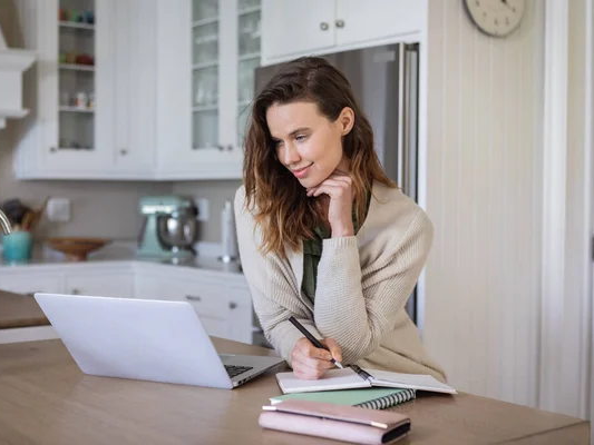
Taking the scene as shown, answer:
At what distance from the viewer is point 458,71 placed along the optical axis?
3.19 m

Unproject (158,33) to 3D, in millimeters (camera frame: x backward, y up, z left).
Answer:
(-4619, 965, 706)

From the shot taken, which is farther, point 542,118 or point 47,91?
point 47,91

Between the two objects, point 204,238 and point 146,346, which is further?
point 204,238

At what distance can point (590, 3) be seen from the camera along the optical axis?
3344mm

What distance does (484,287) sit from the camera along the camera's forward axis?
332cm

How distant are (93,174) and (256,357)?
2922 millimetres

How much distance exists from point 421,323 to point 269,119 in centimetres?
145

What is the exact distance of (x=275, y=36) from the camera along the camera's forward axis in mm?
3698

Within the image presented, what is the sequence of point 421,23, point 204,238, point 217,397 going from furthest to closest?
point 204,238
point 421,23
point 217,397

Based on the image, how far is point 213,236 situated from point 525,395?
1.98m

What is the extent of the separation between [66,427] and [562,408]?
2.57 meters

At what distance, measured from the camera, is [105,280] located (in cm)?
439

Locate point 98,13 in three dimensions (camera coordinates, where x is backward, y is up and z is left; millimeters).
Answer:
(-4557, 1054, 1000)

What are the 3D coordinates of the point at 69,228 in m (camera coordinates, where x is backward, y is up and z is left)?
(-4.83, -0.03, 1.21)

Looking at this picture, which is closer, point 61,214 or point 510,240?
point 510,240

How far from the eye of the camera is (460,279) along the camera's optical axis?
3.23 meters

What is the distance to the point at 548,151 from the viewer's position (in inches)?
134

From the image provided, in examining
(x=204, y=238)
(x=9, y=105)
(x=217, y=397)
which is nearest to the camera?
(x=217, y=397)

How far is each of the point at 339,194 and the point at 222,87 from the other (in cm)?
260

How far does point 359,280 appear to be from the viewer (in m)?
1.82

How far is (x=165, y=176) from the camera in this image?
4.65m

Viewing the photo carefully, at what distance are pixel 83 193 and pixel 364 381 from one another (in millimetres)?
3632
